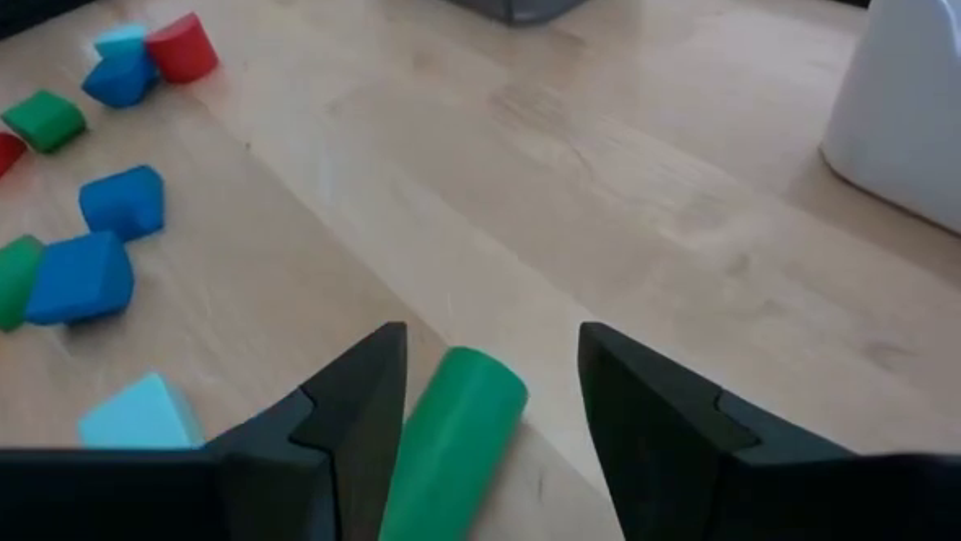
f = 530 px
Operator: From the camera's view, the light blue cube at (144,419) is on which side of the green cylinder at (460,429): right or left?
Robot: Left
Operator: After turning this image a quarter turn counterclockwise, is the green cylinder at (460,429) below or above the green block at (43,118)?
Robot: Above
Operator: Relative to the green cylinder at (460,429), does the green block at (43,118) belong to the foreground or the background of the shot?
Robot: The background
Operator: Cutting the print down the middle and keeping only the right piece, would you still have most of the light blue cube at (144,419)?
Robot: No
Operator: Which side of the photo is the green block at (43,118) not on, left or right?
Robot: Right
Operator: A laser rangefinder at the camera fires one pulse that strikes both the red block at (181,51) and the green cylinder at (460,429). Does the reflection off the red block at (181,51) come back earlier?
Robot: No
